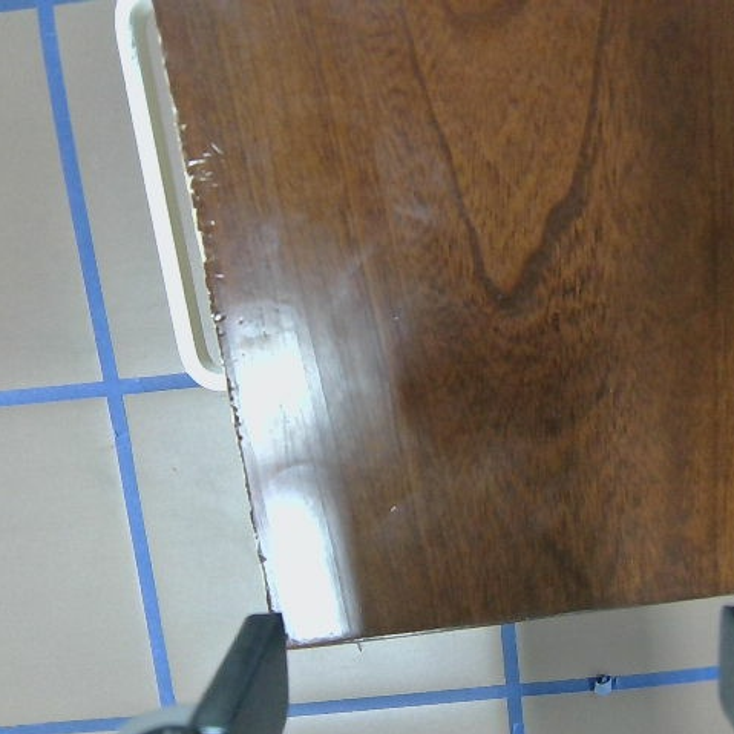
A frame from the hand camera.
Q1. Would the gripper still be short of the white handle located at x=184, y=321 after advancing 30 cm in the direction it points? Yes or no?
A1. no

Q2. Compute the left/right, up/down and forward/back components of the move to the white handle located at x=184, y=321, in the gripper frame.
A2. left: 12.2 cm / up: 6.2 cm / forward: 14.5 cm

